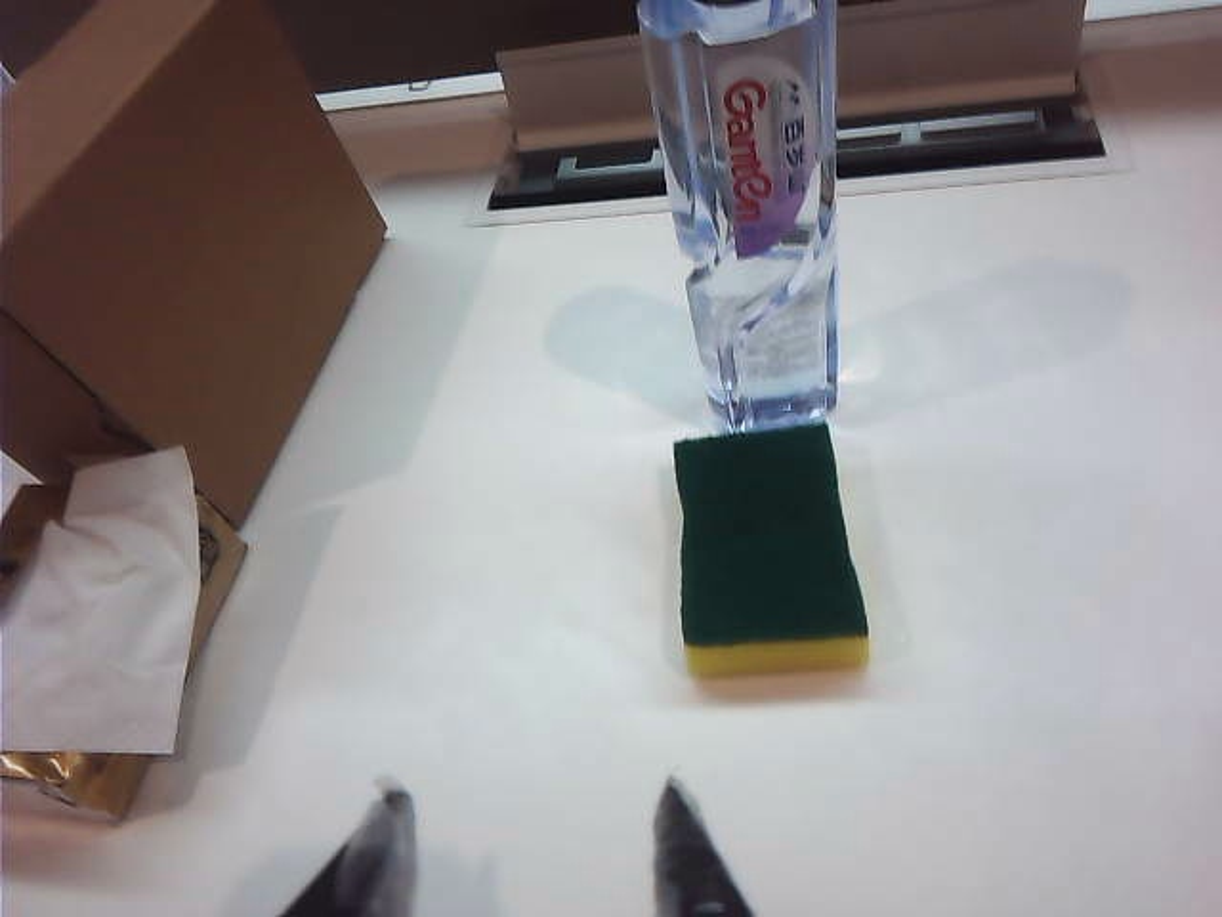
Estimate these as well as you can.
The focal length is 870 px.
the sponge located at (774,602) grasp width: 6.5 centimeters
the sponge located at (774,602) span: 10.1 centimeters
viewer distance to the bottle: 26.0 centimeters
